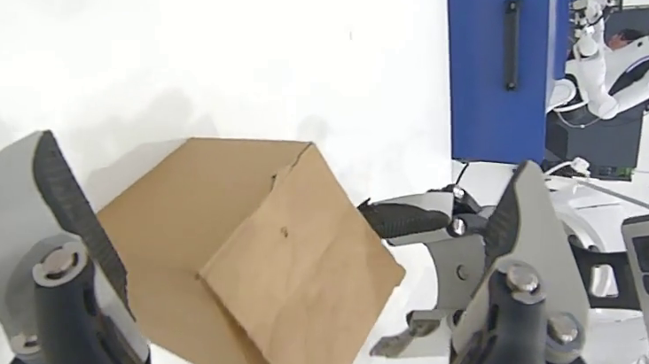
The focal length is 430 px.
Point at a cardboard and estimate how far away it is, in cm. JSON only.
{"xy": [257, 274], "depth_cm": 15.4}
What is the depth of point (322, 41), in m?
0.341
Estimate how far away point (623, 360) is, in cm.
33.6
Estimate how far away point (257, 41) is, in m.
0.279
